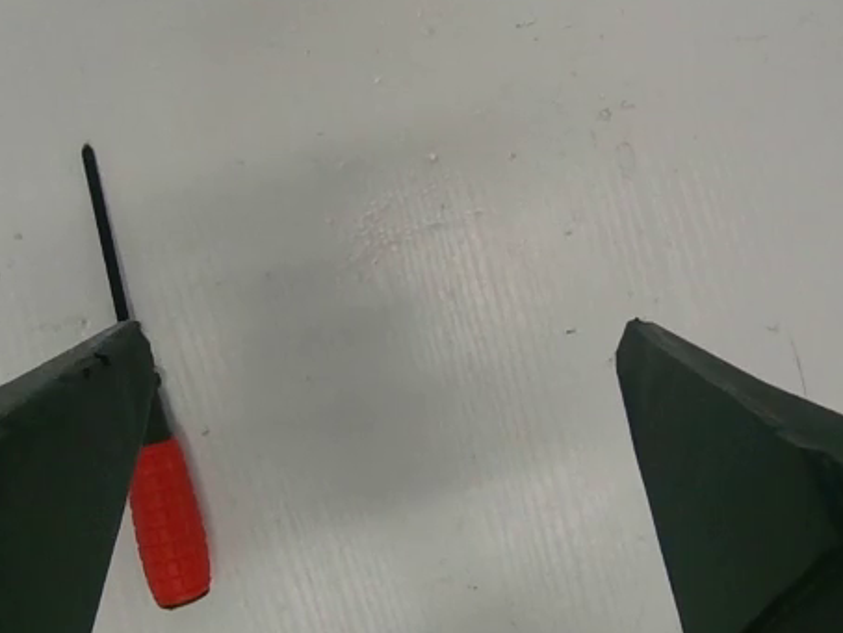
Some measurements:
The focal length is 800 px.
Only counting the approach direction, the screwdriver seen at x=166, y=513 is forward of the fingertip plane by 2.5 cm.
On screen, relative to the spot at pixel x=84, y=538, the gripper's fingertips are higher.
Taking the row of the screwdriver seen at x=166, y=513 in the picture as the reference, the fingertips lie above it.
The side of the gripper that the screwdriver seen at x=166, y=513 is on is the left.
